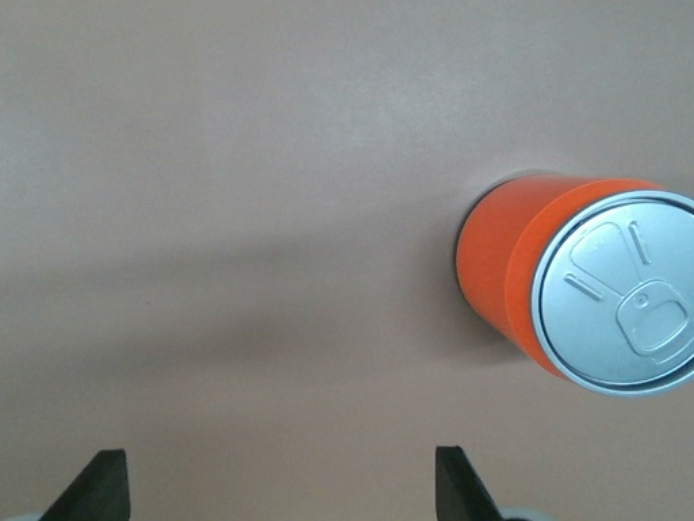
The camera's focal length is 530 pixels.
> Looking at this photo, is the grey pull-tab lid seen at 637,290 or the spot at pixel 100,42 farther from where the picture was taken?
the spot at pixel 100,42
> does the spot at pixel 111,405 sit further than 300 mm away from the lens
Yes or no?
yes
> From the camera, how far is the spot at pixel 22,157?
570 mm
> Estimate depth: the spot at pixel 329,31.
564 mm
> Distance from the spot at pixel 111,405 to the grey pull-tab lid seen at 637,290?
578 mm
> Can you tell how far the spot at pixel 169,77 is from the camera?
564 mm
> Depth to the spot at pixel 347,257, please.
608 mm
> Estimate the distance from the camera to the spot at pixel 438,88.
580 mm
